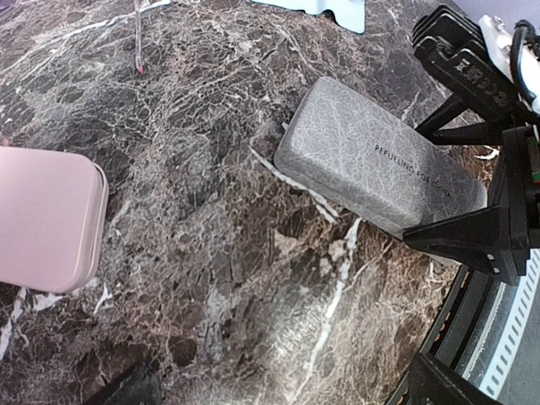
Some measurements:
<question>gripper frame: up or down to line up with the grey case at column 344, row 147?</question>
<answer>Move the gripper up.</answer>
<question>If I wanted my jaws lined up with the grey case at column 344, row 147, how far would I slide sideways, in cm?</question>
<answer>Looks like 3.4 cm right.</answer>
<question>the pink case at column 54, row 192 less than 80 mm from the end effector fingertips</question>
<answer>no</answer>
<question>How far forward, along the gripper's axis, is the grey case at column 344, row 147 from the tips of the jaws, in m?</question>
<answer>The grey case at column 344, row 147: 0.108 m.</answer>
